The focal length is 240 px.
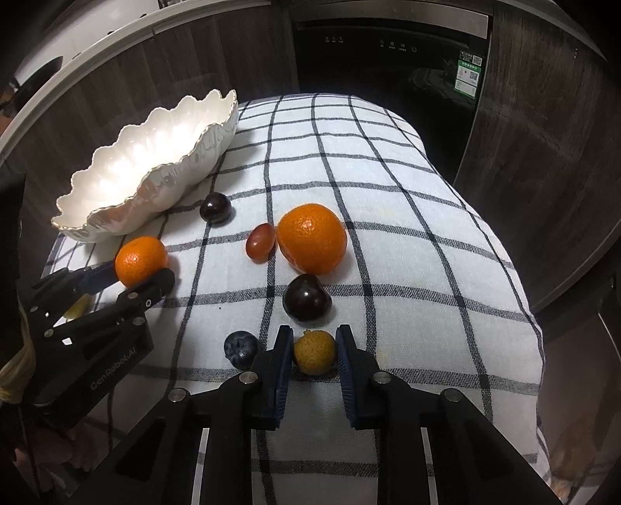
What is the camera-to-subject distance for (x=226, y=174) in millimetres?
238

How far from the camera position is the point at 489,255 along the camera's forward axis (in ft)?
0.48

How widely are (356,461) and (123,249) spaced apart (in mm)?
206

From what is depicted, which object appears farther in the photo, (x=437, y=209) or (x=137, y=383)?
(x=437, y=209)

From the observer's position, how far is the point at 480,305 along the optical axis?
4.88 inches

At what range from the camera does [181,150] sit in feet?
0.94

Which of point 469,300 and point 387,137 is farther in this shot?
point 387,137

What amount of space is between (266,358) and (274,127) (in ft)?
1.02

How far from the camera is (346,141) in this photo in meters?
0.25

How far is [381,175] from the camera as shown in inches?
8.02

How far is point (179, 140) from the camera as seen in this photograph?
29.4cm

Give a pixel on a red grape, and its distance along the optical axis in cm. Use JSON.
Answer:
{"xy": [261, 241], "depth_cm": 16.1}

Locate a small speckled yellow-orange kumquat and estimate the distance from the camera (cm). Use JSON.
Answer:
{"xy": [314, 351], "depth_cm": 10.7}

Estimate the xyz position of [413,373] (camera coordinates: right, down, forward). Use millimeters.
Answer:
(53, 56, 111)

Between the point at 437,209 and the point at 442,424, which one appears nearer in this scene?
the point at 442,424

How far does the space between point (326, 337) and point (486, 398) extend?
96mm

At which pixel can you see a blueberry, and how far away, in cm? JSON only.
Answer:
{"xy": [241, 348], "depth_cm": 12.1}

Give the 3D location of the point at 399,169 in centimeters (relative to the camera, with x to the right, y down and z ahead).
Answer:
(8.3, -9.5, 20.6)

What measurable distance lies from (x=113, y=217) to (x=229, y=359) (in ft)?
0.51

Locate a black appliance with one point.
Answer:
(388,58)

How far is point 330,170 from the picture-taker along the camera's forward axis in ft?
0.71
